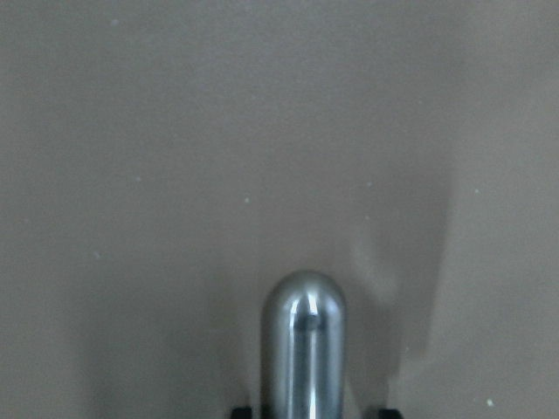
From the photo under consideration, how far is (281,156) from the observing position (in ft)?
0.414

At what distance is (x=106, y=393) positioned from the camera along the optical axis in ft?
0.469

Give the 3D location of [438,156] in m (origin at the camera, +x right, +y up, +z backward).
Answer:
(0.051, 0.017, -0.129)

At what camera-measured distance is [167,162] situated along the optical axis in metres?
0.124

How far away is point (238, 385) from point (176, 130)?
0.092 meters

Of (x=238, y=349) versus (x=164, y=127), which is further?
(x=238, y=349)

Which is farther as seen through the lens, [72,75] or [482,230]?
[482,230]

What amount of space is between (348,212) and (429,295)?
4.3 cm

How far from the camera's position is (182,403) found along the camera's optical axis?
0.146 m

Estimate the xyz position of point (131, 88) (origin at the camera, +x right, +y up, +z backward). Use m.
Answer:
(-0.044, 0.035, -0.118)

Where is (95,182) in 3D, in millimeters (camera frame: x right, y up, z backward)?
(-57, 8, -124)

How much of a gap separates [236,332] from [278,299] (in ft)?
0.065

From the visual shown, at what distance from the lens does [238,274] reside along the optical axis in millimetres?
135

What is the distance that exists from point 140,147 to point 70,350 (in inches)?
2.96

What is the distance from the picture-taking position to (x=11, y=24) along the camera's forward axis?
0.112 meters

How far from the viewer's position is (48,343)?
0.137m

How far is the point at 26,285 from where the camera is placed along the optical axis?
0.430ft

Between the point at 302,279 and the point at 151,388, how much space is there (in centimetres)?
6.8

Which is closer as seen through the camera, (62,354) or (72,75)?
(72,75)

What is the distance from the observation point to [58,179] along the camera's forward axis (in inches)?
4.86

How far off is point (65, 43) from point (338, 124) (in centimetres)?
8.2
